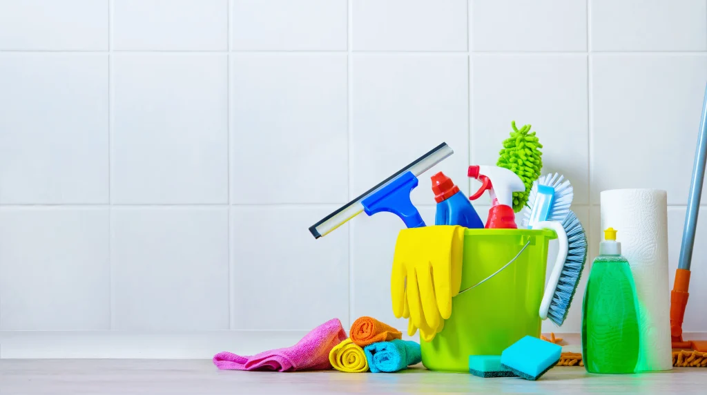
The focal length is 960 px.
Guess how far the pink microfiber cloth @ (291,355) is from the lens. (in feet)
4.6

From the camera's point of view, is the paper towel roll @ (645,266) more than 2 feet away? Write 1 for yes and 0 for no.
1

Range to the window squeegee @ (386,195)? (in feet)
4.7

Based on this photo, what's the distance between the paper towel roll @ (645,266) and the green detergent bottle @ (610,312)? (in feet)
0.3

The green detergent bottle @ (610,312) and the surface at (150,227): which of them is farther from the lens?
surface at (150,227)

